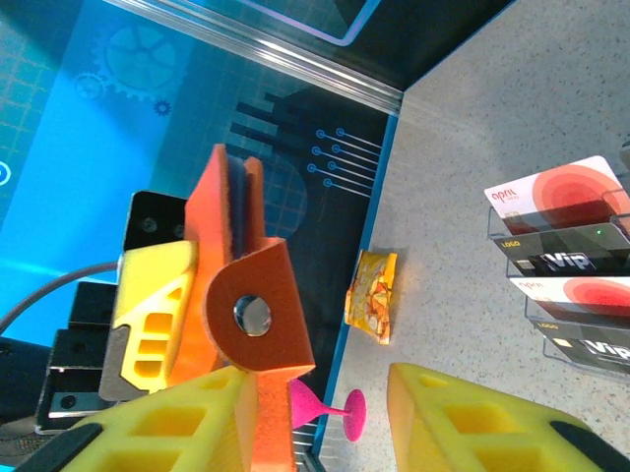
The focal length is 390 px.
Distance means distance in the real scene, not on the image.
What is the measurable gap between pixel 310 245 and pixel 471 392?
27.18 inches

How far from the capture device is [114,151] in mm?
668

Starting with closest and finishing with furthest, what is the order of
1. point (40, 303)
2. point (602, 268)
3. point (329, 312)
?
1. point (602, 268)
2. point (40, 303)
3. point (329, 312)

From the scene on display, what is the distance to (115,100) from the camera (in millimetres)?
674

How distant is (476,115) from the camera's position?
50.3 cm

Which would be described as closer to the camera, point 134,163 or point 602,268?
point 602,268

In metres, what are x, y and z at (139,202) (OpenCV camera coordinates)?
(-0.102, -0.022, 0.222)

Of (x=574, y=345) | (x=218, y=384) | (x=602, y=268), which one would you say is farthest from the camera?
(x=574, y=345)

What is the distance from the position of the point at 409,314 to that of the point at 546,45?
0.35 meters

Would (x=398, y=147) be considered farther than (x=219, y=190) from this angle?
Yes

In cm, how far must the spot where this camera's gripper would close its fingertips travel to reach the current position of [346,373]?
60.0

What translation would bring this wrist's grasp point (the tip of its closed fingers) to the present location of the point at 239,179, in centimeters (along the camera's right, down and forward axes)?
(-2.5, -5.3, 2.7)

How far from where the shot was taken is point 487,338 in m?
0.38

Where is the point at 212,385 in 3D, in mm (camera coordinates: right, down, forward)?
(-21, 30, 79)

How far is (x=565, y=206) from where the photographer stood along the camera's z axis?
0.747 ft

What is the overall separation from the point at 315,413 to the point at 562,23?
569mm

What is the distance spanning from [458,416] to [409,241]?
1.724 ft

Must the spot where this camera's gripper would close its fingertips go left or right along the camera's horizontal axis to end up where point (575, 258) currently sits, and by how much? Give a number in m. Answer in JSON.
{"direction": "right", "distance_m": 0.156}

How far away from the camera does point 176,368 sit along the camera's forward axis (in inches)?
5.90

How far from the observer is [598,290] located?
224 millimetres

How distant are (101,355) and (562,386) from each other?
317 millimetres

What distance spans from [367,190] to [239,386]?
748mm

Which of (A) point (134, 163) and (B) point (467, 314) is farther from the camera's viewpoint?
(A) point (134, 163)

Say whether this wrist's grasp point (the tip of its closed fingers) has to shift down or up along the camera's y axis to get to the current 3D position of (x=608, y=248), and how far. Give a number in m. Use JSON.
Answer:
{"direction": "up", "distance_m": 0.030}

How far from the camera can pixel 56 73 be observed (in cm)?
64.9

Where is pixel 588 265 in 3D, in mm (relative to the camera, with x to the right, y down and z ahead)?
(163, 15, 229)

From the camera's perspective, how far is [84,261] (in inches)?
25.42
